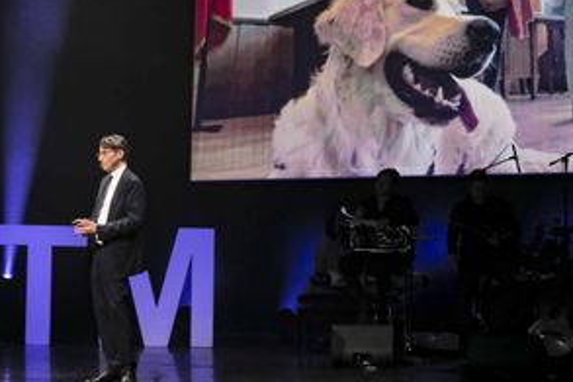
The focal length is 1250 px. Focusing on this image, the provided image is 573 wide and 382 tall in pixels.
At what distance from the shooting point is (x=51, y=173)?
12.4m

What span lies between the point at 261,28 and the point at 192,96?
965mm

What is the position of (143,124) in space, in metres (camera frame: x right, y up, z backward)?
(-1.41, 0.66, -12.33)

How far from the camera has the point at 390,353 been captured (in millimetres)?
9481

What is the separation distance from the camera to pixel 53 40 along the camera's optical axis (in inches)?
490

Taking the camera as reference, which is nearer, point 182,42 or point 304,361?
point 304,361

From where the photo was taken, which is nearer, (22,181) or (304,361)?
(304,361)

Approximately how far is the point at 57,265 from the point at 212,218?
1.61m

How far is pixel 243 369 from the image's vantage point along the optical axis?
9.22m

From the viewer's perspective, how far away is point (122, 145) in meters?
8.15

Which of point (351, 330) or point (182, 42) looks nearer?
point (351, 330)

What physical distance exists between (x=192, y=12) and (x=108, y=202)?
463 centimetres

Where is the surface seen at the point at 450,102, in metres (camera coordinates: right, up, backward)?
(1.42, 0.77, -10.92)

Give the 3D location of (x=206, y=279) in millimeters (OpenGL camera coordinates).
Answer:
(-737, -808, -11513)

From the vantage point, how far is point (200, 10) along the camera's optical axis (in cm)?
1193

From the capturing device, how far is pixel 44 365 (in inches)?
373

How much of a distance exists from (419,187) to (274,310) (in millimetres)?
1843

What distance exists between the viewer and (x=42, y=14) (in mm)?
12420

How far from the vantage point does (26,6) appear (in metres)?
12.4

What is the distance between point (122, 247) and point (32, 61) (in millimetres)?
5007

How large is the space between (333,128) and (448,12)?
1.46 metres
